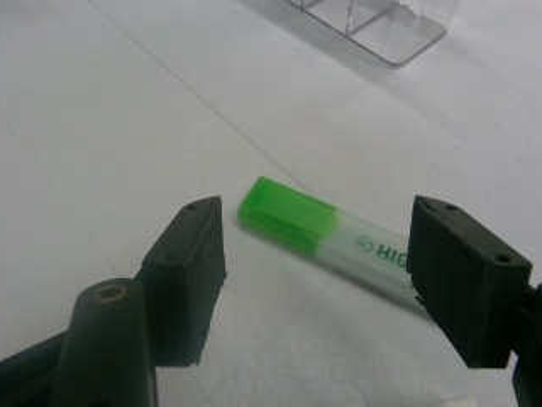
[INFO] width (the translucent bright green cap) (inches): 0.9
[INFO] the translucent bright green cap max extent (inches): 1.6
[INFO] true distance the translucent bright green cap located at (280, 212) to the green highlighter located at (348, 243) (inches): 1.3
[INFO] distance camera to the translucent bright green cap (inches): 6.4
